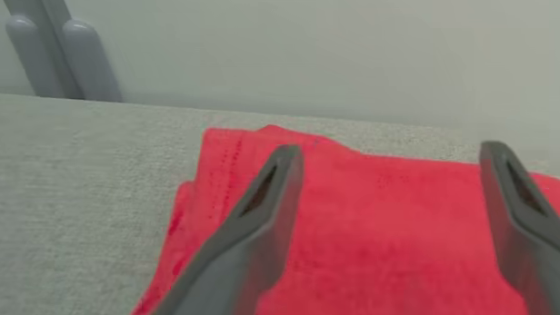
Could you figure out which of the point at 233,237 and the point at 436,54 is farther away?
the point at 436,54
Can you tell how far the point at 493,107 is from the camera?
60.7cm, roughly.
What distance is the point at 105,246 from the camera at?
Maybe 23.4cm.
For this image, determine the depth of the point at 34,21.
60.5cm from the camera.
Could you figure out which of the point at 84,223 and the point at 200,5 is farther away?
That's the point at 200,5.
